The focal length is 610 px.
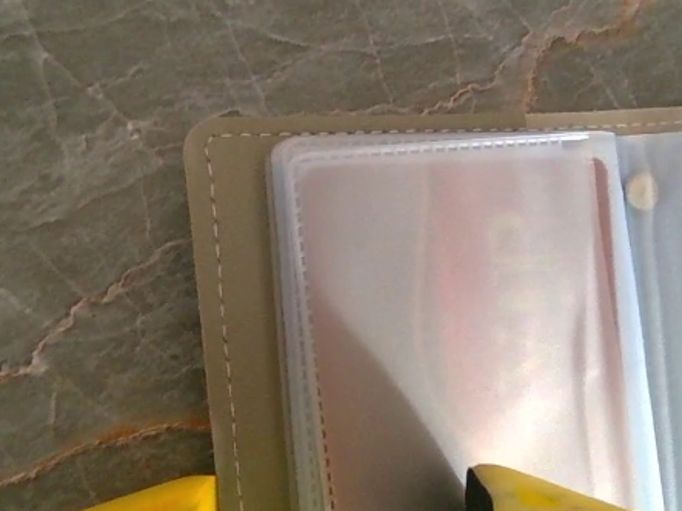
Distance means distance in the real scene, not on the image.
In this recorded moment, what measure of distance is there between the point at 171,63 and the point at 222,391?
5.3 cm

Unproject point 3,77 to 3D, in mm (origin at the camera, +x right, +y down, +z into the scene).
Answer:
(-51, -27, 92)

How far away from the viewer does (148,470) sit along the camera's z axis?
0.305ft

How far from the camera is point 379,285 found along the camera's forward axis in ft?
0.299

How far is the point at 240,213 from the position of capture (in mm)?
96

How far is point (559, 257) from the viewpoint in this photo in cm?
9.9

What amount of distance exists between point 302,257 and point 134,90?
0.039m

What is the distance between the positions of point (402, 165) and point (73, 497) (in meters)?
0.071

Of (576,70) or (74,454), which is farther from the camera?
(576,70)

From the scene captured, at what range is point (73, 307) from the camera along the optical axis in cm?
9.2

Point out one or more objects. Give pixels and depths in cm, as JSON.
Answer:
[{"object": "table", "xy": [37, 137], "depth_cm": 9.3}]

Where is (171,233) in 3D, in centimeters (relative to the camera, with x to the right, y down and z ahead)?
(-2.7, -0.4, 9.6)

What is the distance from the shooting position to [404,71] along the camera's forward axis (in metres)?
0.107

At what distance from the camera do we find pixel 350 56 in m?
0.105

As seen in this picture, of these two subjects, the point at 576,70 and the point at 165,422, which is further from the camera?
the point at 576,70

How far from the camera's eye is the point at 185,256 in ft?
0.316

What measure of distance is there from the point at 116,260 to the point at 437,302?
50mm
